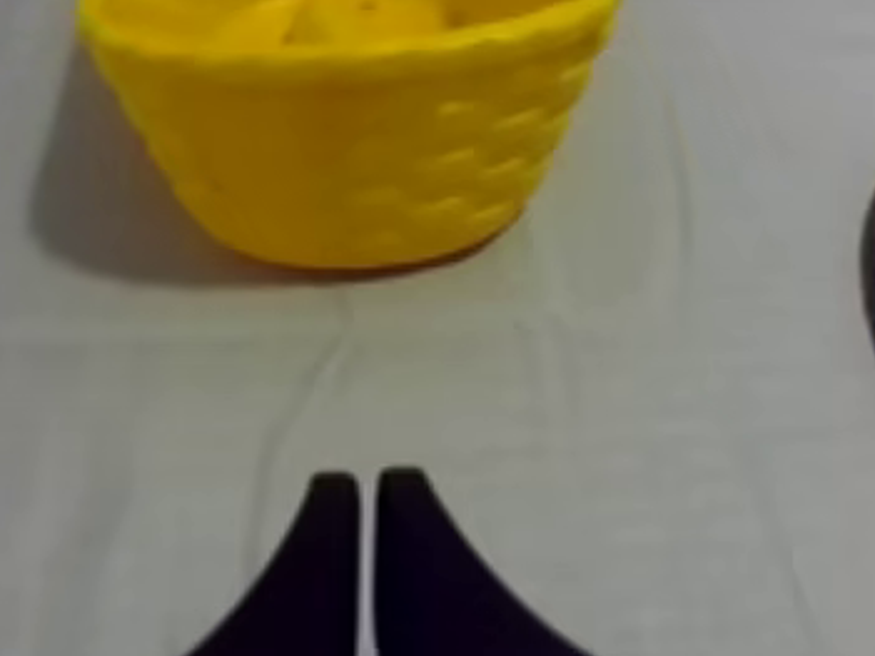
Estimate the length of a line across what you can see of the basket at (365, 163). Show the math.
Real size ≈ 17.0 cm
Opposite edges: (93, 61), (594, 61)
Size in pixels = 594 - 93 = 501 px
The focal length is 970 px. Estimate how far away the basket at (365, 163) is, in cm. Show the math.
Distance from the camera = focal length * real size / size in pixels = 970 * 17.0 / 501 = 32.9 cm
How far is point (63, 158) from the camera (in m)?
0.435
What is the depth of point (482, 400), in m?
0.340
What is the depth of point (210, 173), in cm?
33.4
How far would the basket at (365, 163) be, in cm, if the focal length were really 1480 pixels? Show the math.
Distance from the camera = focal length * real size / size in pixels = 1480 * 17.0 / 501 = 50.2 cm
